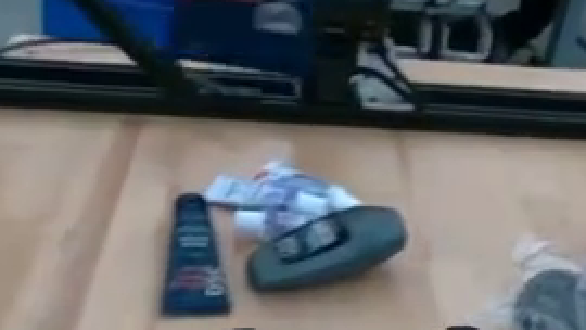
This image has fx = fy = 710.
<question>Which sits further from the lens, point (578,96) or point (472,318)?</question>
<answer>point (578,96)</answer>
<question>Find the distance between point (144,109) and the camera.</question>
<answer>26.9 inches</answer>
<question>closest to cam between point (513,5) and point (187,237)?</question>
<answer>point (187,237)</answer>
<question>hey which is further back, point (487,46) or point (513,172)</question>
<answer>point (487,46)</answer>
<question>What's the distance between point (487,46) and point (472,318)?</question>
<answer>85.1 inches</answer>
<question>What is the direct line distance between point (144,109) and point (578,96)?</question>
<answer>17.7 inches</answer>
